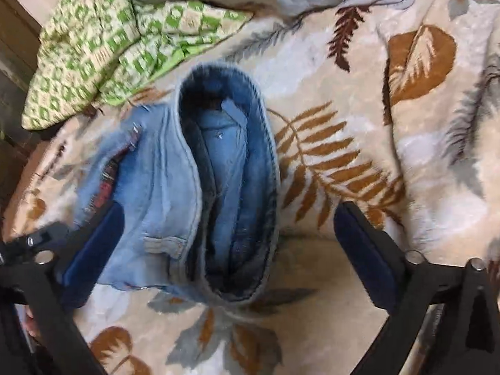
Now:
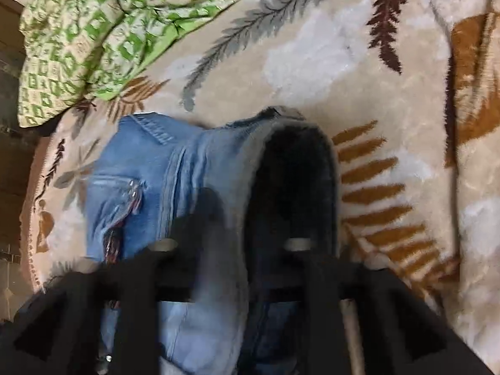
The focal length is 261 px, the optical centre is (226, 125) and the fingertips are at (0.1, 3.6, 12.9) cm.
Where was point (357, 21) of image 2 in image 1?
[321, 42]
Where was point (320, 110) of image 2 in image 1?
[290, 97]
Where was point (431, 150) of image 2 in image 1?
[372, 114]
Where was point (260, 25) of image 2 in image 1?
[250, 48]
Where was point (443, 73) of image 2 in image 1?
[382, 69]
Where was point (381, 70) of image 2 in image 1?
[335, 70]
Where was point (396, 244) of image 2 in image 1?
[352, 179]
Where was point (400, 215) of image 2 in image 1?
[352, 158]
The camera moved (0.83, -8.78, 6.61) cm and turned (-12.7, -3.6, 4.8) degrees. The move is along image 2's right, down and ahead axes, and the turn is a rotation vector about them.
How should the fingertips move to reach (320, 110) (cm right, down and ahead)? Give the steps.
Match in image 1: (290, 97)
Lens distortion: small
Without the rotation = (290, 97) rotated by (12.7, 3.6, -4.8) degrees = (306, 28)
Shift in y = 28 - 110 = -82 px
Pixels from centre = 28 - 125 = -97 px
Depth = (focal length * move down - pixels from centre * move ahead) / shift = (261 * (-8.78) - (-97) * 6.61) / (-82) = (-2291.58 - (-641.17)) / (-82) = -1650.41 / (-82) = 20.1 cm
Right of the camera ≈ 7.6 cm
Down from the camera ≈ -1.3 cm
From the fingertips = (right, down, depth) - fingertips = (7.6, -1.3, 20.1) - (0.1, 3.6, 12.9) = (7.5, -4.9, 7.2) cm
Would closing now pinch that exact spot? no
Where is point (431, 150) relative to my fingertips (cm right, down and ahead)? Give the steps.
Match in image 1: (372, 114)
Lens distortion: too large to triangulate
Estimated depth ≈ 14.0 cm
Right of the camera ≈ 14.3 cm
Down from the camera ≈ 1.7 cm
From the fingertips = (right, down, depth) - fingertips = (14.3, 1.7, 14.0) - (0.1, 3.6, 12.9) = (14.2, -1.9, 1.1) cm
Would closing now pinch that exact spot? no
